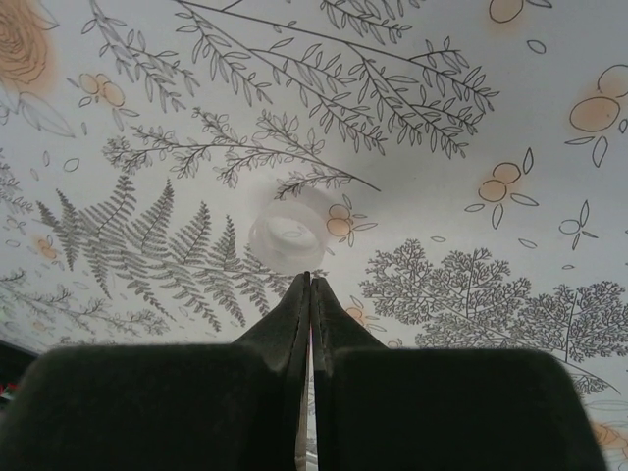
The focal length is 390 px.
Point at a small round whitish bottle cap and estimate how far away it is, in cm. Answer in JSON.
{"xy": [288, 235], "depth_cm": 17.4}
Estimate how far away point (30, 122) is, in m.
0.171
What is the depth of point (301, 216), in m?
0.166
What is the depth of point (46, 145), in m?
0.177
